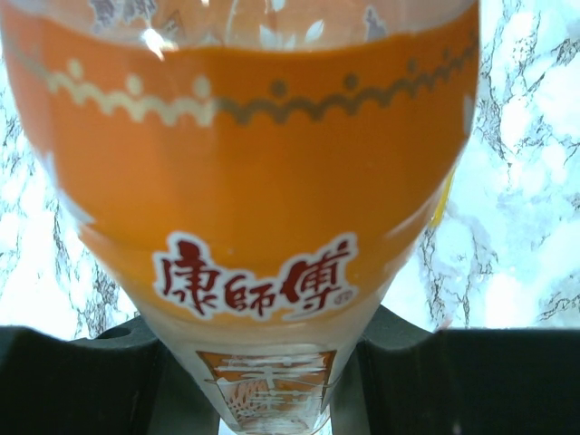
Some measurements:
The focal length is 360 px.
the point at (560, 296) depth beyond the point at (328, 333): 0.173m.
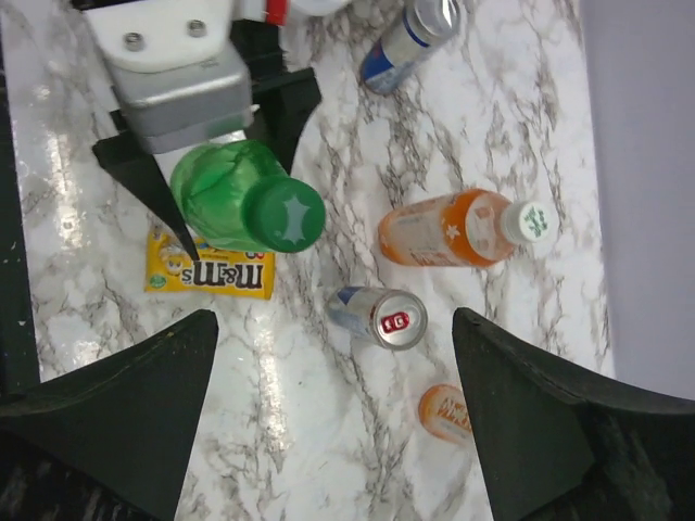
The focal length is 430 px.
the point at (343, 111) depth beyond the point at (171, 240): 0.081m.
